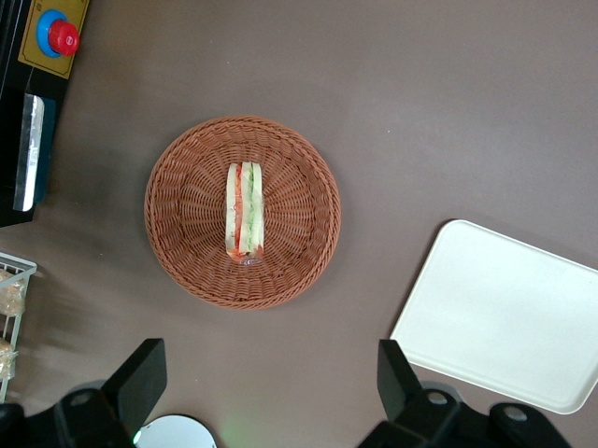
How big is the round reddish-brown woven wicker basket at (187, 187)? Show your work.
Physical span ≈ 29.4 cm
Opposite edges: (144, 212), (340, 212)
Span in the image = 340 − 144 = 196 px
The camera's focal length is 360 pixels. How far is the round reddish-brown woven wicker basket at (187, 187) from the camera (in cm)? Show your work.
Distance from the camera = focal length × physical span ÷ span in the image = 360 × 29.4 ÷ 196 = 54.0 cm
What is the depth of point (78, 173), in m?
0.585
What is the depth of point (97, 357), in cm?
65.4
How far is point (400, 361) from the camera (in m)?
0.126
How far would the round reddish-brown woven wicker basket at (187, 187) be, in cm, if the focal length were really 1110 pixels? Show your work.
Distance from the camera = focal length × physical span ÷ span in the image = 1110 × 29.4 ÷ 196 = 166.5 cm
